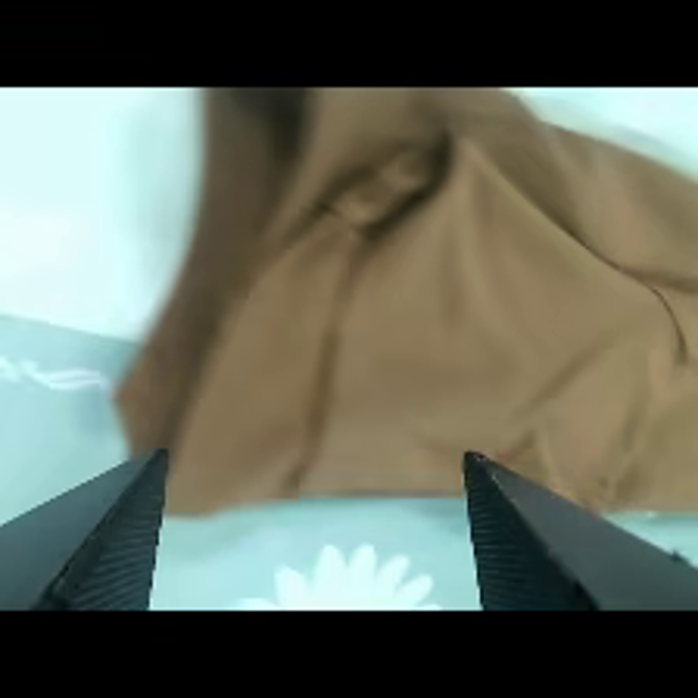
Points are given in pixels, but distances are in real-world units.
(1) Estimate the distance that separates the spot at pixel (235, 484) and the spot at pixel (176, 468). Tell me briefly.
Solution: About 27 mm, straight-line.
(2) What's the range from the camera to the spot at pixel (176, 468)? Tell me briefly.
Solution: Somewhere near 308 mm.
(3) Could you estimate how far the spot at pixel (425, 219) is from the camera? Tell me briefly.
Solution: Maybe 328 mm.
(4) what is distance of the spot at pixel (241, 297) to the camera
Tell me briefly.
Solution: About 303 mm from the camera.
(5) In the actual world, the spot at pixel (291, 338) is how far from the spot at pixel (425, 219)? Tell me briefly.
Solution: Around 79 mm, point to point.
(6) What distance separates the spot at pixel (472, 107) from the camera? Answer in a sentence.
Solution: It's roughly 321 mm from the lens.
